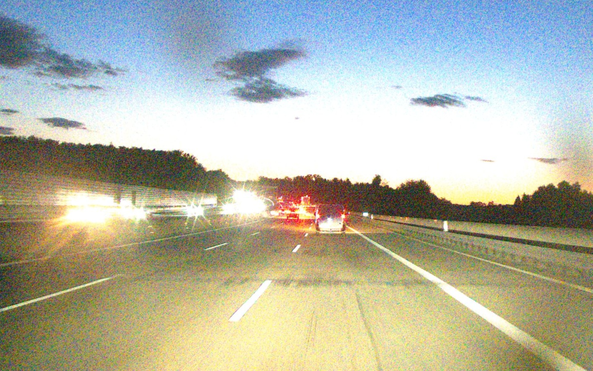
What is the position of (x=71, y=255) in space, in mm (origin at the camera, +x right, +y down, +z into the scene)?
(-7269, 2179, 23778)

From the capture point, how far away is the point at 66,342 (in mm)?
8464

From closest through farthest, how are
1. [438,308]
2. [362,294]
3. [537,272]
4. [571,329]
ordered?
[571,329] → [438,308] → [362,294] → [537,272]

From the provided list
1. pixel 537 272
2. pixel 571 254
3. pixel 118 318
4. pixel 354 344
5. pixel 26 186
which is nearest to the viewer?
pixel 354 344

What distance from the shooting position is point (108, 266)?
1979 cm

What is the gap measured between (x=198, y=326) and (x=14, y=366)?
9.65ft

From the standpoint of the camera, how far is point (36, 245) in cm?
2445

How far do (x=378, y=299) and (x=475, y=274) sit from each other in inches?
259

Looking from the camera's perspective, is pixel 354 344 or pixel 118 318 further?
pixel 118 318

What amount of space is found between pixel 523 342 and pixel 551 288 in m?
6.89

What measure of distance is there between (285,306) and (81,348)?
441 cm

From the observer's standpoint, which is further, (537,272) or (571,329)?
(537,272)

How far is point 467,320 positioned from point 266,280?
6.75m

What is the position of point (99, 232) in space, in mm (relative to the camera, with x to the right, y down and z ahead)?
(-8392, 1934, 31282)

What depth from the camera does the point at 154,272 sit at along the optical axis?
708 inches

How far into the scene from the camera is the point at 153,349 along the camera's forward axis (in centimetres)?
810

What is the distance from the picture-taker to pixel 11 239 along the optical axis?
22727 mm

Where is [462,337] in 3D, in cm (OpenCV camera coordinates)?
(213, 186, 906)

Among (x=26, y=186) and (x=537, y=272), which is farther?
(x=26, y=186)

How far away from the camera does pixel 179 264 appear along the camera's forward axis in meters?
21.0

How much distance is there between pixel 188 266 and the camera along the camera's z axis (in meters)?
20.0

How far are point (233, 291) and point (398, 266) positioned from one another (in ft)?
28.3

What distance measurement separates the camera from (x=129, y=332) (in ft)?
30.8
